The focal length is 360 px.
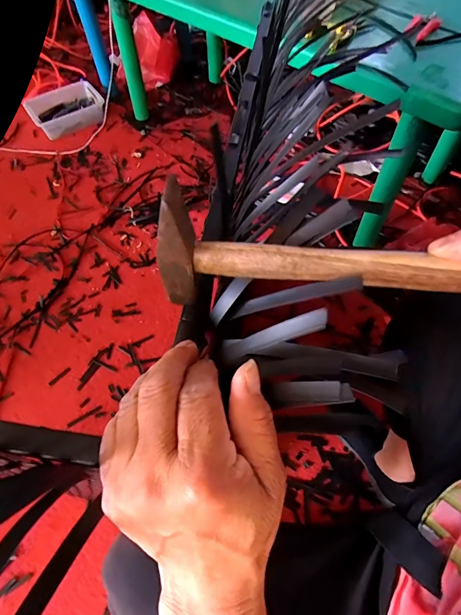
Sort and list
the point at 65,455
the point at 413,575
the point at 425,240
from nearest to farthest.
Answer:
the point at 65,455 < the point at 413,575 < the point at 425,240

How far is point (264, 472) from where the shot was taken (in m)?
0.16

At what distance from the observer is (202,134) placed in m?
1.50

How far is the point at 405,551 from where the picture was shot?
0.30 m

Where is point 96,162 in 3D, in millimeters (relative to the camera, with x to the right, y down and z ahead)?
(-502, -542, 1348)

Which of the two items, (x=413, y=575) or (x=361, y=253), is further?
(x=413, y=575)

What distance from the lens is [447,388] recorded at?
0.43 m

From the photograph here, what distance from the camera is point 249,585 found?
16.4 centimetres

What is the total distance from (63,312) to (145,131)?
0.89 meters

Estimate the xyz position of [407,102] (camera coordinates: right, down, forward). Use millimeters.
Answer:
(312, -361, 637)

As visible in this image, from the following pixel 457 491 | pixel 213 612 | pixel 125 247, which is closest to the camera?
pixel 213 612

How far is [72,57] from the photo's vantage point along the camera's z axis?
1866 mm

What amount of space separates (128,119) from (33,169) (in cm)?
49.4

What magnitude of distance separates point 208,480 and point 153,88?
1.90 metres

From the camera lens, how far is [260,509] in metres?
0.15

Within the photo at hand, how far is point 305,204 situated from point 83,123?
101.9 centimetres

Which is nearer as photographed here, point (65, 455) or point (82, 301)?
point (65, 455)

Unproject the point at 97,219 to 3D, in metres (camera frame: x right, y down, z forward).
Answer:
(-0.433, -0.285, 1.171)

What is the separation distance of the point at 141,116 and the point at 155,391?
1.60 m

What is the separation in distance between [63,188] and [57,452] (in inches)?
50.08

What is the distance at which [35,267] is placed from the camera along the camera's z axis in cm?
107.5

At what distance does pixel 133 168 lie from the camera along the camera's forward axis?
1.33 m
